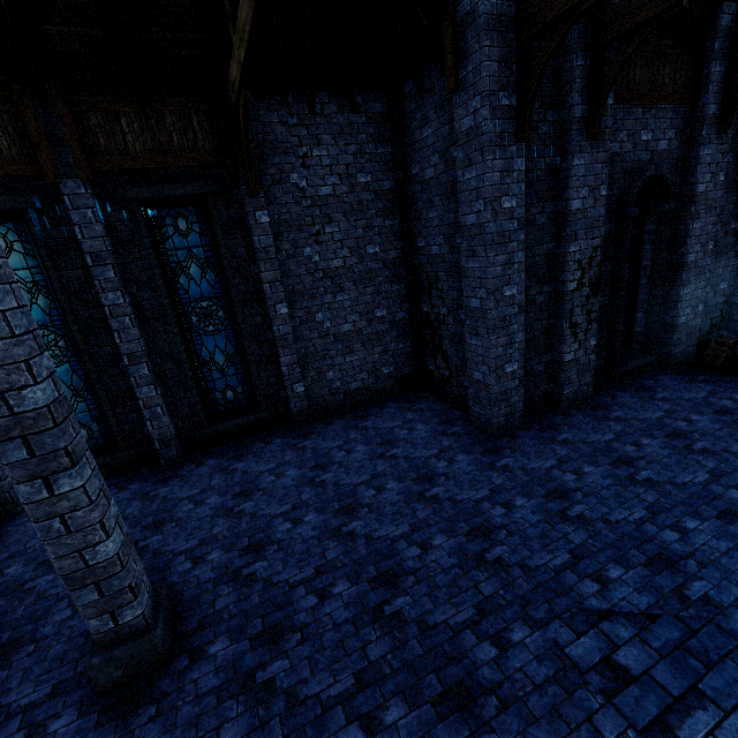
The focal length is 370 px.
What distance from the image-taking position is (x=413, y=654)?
387 centimetres

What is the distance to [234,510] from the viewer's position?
6488 mm

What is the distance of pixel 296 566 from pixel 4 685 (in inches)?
131

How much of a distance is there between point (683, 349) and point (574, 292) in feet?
15.0

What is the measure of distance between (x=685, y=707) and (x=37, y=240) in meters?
10.6

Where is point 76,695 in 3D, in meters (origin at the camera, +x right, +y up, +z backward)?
(-3.11, -3.48, -3.93)

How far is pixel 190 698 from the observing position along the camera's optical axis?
148 inches

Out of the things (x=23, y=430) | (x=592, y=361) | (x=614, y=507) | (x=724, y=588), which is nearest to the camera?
(x=23, y=430)

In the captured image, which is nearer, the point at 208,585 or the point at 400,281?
the point at 208,585

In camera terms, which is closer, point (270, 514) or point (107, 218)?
point (270, 514)

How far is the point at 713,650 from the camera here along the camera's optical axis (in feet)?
11.6

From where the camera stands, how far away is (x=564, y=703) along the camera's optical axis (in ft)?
10.9

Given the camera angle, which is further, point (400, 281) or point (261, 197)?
point (400, 281)

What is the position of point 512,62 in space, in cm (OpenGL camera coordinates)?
(219, 468, -564)

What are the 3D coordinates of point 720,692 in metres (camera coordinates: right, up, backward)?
(3.10, -2.85, -3.25)

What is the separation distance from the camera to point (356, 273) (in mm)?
8914

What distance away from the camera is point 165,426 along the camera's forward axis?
7.98 metres

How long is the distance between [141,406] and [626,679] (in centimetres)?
859

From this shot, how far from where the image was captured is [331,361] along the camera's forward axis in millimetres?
9227

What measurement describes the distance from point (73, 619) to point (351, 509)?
391 cm

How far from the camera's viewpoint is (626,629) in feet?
12.6

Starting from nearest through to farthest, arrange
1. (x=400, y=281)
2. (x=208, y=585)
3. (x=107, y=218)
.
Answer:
(x=208, y=585) < (x=107, y=218) < (x=400, y=281)

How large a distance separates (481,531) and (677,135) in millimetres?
9177
